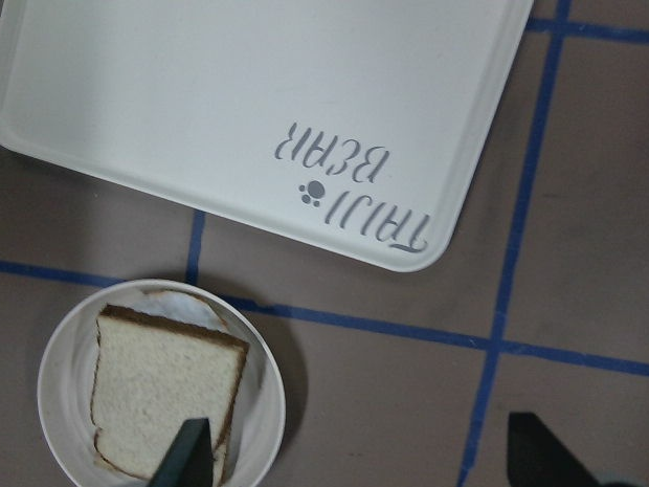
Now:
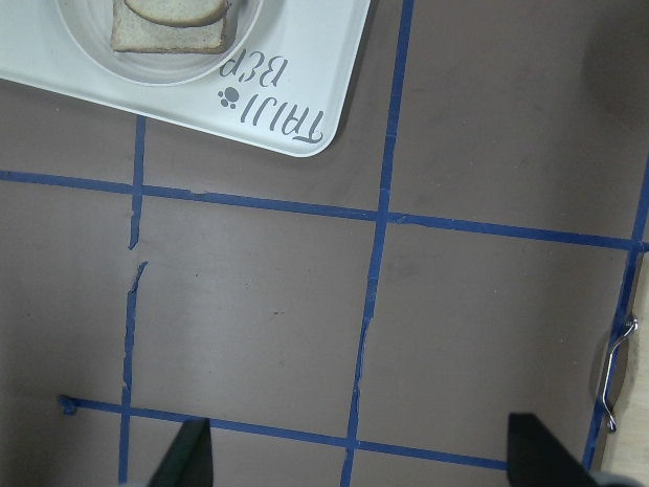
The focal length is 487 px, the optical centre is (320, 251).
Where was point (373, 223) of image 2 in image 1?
[482, 353]
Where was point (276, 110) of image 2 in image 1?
[371, 211]
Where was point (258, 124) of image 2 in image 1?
[346, 226]
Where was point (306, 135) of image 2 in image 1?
[406, 243]
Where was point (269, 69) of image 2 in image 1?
[366, 162]
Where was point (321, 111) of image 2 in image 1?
[428, 215]
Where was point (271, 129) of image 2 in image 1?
[363, 233]
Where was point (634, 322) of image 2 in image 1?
out of view
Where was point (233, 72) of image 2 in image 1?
[320, 163]
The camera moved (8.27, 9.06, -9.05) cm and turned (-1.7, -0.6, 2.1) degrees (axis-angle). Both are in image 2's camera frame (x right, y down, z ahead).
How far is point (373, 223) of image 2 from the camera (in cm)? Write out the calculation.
In image 1: (482, 353)
Lens distortion: small
With the camera's turn undone = (482, 353) rotated by (1.7, 0.6, -2.1) degrees = (490, 332)
Disparity in x = 490 − 373 = 117 px
Pixels from centre = 490 − 320 = 170 px
Depth = (focal length × move right − pixels from centre × move ahead) / disparity = (487 × 8.27 − 170 × (-9.05)) / 117 = (4027.49 − (-1538.5)) / 117 = 5565.99 / 117 = 47.6 cm
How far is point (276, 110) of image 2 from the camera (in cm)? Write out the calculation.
In image 1: (371, 211)
Lens distortion: small
With the camera's turn undone = (371, 211) rotated by (1.7, 0.6, -2.1) degrees = (375, 194)
Disparity in x = 375 − 276 = 99 px
Pixels from centre = 375 − 320 = 55 px
Depth = (focal length × move right − pixels from centre × move ahead) / disparity = (487 × 8.27 − 55 × (-9.05)) / 99 = (4027.49 − (-497.75)) / 99 = 4525.24 / 99 = 45.7 cm
